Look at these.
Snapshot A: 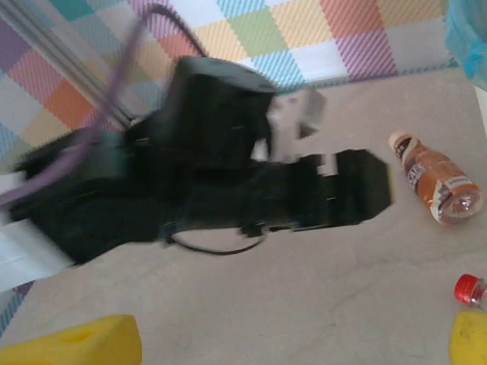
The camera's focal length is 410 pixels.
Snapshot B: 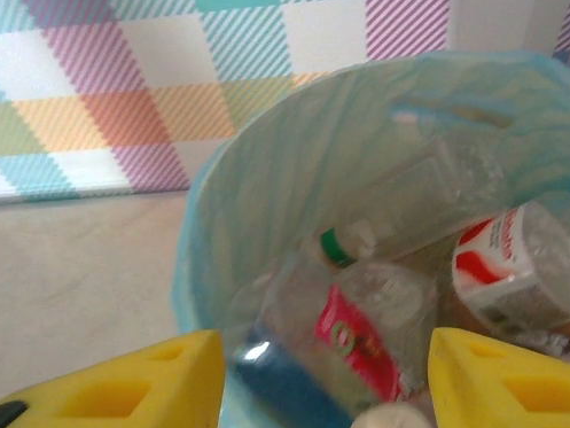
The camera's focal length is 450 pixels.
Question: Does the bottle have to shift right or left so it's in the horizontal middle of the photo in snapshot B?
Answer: left

